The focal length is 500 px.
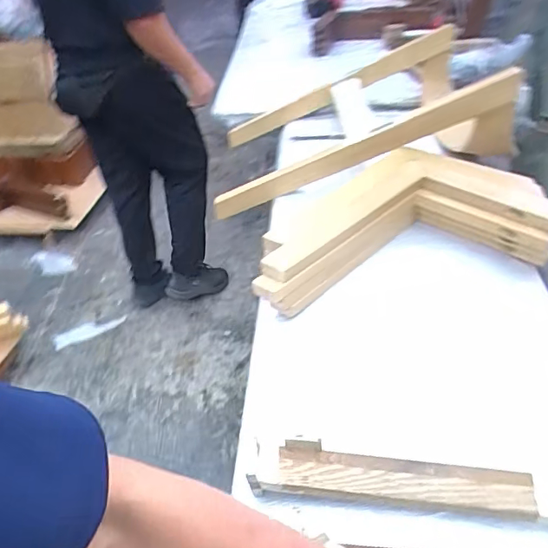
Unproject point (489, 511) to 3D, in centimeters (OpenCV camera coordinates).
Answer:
(24.0, 26.4, 55.7)

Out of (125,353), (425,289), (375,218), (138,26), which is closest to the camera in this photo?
(375,218)

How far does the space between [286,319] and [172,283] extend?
1.224 meters

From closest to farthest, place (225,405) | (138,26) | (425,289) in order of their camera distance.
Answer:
(425,289)
(138,26)
(225,405)

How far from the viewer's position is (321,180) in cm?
119.3

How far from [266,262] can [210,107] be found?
3.489 feet

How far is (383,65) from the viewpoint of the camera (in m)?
1.604

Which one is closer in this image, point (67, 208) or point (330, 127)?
point (330, 127)

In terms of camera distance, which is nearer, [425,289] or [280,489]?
[280,489]

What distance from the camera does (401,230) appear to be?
1.022m

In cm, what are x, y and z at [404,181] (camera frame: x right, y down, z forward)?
(26.0, -18.4, 99.7)

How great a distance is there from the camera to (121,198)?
1991 mm

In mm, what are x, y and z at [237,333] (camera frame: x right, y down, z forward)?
(-142, 229, 1931)

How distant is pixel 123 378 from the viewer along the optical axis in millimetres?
1779

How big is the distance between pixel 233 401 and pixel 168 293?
59.4 cm

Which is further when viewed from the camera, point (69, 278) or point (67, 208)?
point (67, 208)

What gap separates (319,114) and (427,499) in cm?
133.5

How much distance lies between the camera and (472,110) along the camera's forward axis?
1.117m

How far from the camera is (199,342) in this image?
1.881m

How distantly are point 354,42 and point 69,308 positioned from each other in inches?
72.42

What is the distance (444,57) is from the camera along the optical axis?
5.254 feet

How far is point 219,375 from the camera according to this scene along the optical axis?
1.751m

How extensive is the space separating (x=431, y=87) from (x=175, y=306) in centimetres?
125.7
